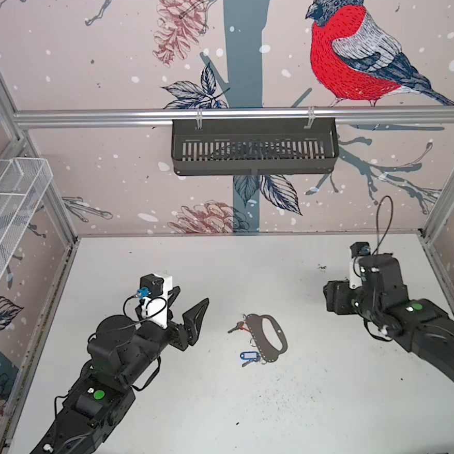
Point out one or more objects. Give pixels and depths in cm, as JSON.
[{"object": "black hanging wire basket", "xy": [228, 147], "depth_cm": 110.7}]
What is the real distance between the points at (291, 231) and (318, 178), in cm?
21.5
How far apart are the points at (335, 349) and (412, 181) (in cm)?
57.6
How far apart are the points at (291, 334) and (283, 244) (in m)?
0.339
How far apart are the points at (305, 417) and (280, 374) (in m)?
0.115
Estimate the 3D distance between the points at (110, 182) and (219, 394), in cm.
70.0
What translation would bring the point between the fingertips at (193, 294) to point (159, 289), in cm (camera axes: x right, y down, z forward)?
-4.2, -1.8, -12.1
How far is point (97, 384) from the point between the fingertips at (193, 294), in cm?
23.8
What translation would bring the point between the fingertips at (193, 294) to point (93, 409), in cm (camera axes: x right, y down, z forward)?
-12.5, 15.0, -18.8
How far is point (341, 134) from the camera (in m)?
1.028
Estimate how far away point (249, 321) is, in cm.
103.0
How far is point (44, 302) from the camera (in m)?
1.151
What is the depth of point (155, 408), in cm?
88.4
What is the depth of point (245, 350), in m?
0.978
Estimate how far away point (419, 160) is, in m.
1.085
